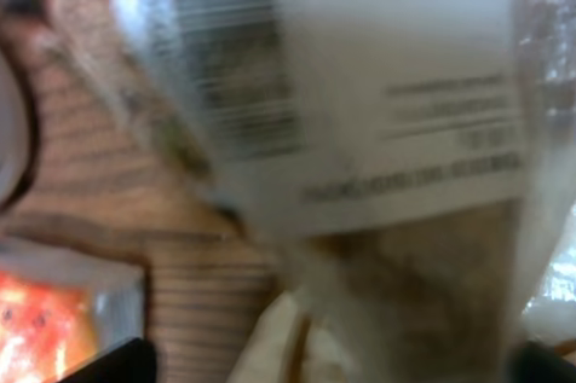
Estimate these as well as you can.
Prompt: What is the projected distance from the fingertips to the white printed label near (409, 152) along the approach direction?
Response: 0.014 metres

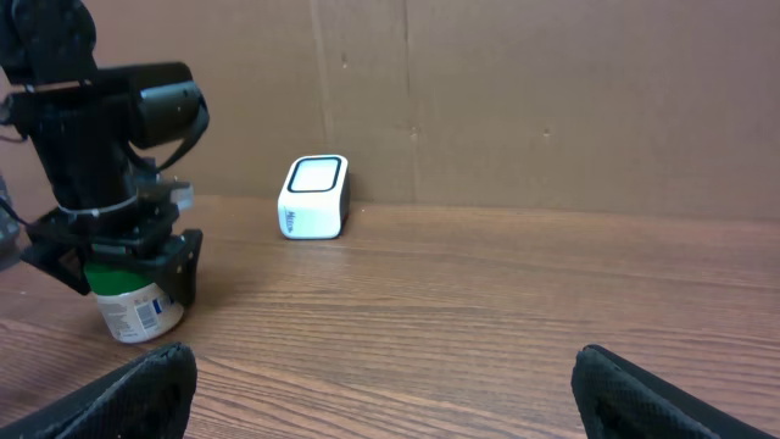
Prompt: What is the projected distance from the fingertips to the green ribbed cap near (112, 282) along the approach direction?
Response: 0.230 metres

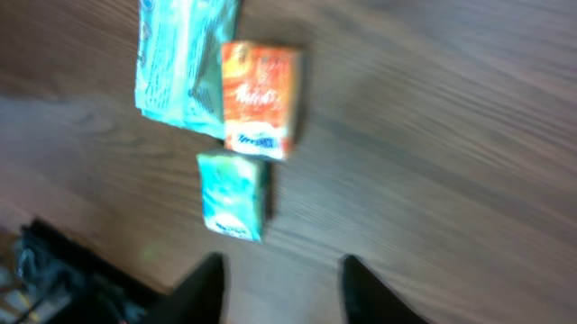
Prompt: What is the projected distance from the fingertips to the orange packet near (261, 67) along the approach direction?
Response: 0.120 metres

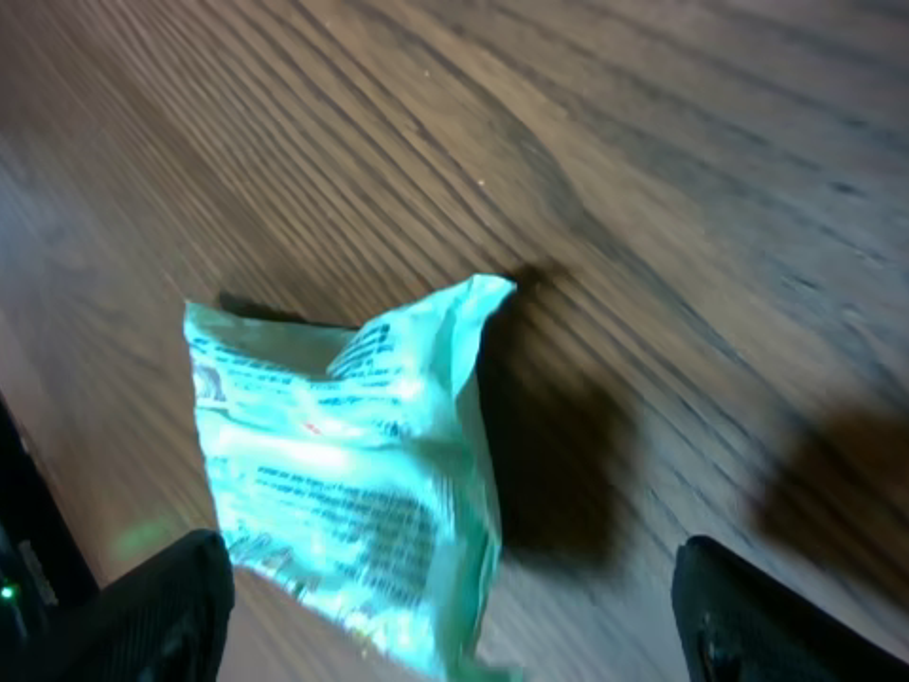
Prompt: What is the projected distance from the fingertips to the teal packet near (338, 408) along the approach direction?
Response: 0.039 metres

